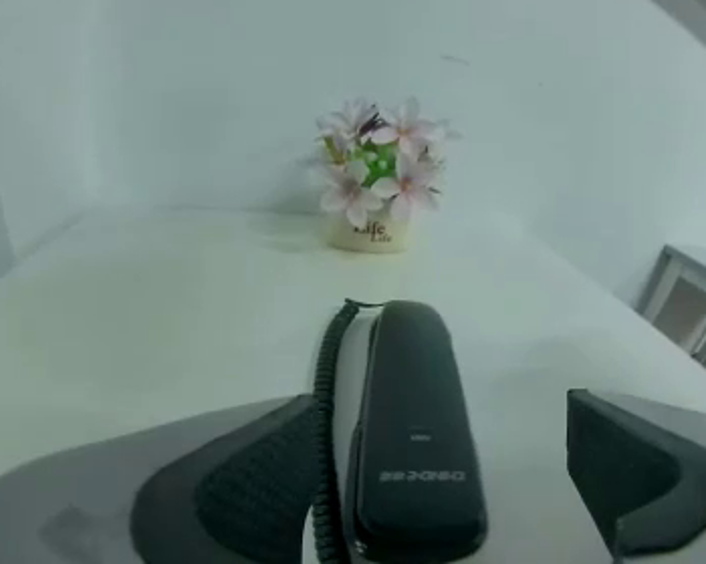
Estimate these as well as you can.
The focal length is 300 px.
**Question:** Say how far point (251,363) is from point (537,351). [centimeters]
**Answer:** It's about 24.8 cm.

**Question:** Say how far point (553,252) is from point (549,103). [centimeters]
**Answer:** It's about 27.8 cm.

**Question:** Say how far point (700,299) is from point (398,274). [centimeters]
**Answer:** It's about 146.9 cm.

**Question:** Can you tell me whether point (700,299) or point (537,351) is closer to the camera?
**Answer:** Pretty sure it's point (537,351).

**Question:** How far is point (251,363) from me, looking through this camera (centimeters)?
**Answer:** It's about 23.7 cm away.

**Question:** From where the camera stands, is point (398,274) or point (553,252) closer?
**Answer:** Point (398,274) is closer to the camera.

